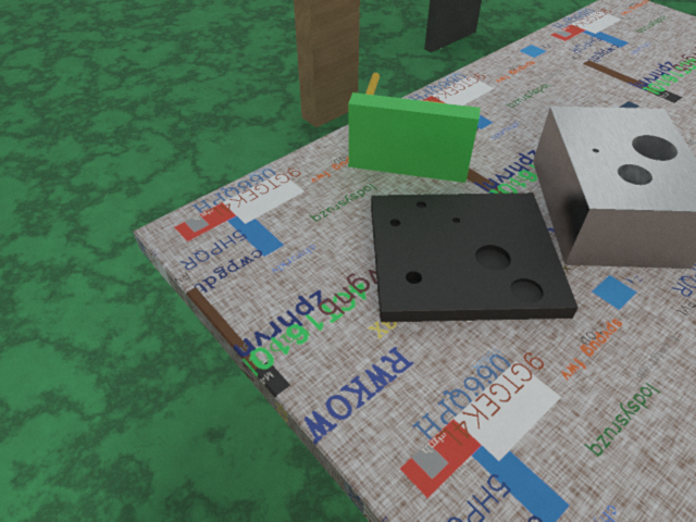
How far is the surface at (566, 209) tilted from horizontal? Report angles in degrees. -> 90
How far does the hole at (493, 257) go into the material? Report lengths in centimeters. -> 0.7
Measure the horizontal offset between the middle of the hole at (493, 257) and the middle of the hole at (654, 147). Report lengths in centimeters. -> 18.3
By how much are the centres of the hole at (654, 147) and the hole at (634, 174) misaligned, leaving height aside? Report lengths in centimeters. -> 5.2
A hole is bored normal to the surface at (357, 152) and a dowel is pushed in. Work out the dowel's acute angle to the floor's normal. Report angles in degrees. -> 90
